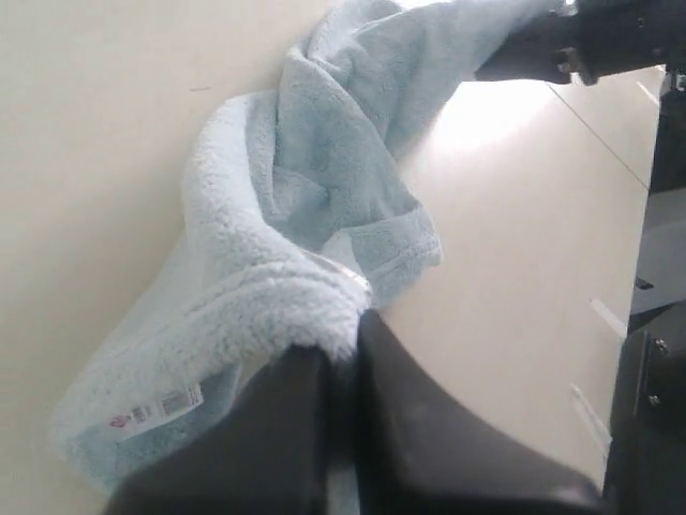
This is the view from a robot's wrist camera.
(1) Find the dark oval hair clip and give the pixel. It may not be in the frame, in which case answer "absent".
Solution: absent
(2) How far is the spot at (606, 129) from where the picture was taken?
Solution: about 75.9 centimeters
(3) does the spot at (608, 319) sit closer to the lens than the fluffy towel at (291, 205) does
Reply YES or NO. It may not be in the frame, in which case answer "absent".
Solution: NO
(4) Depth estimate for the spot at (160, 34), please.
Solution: about 41.5 centimeters
